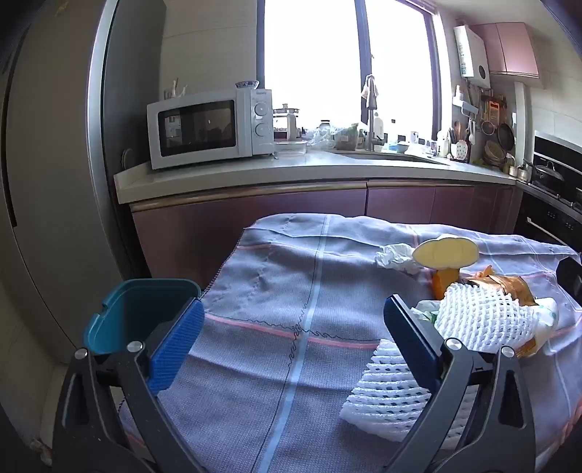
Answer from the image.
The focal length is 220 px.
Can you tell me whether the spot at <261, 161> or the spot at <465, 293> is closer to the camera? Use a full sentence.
Comparing the spot at <261, 161> with the spot at <465, 293>, the nearer to the camera is the spot at <465, 293>.
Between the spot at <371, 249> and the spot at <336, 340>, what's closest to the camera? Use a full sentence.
In the depth comparison of the spot at <371, 249> and the spot at <336, 340>, the closer one is the spot at <336, 340>.
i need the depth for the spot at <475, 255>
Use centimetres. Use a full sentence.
From where the picture was taken, the spot at <475, 255> is about 20.3 cm away.
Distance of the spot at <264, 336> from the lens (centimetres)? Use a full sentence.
Relative to the camera, the spot at <264, 336> sits at a depth of 19.3 cm.
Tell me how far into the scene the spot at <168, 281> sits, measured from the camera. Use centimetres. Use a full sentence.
The spot at <168, 281> is at a depth of 35.3 cm.
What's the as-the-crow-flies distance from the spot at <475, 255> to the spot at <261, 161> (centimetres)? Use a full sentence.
The straight-line distance between the spot at <475, 255> and the spot at <261, 161> is 63.0 cm.
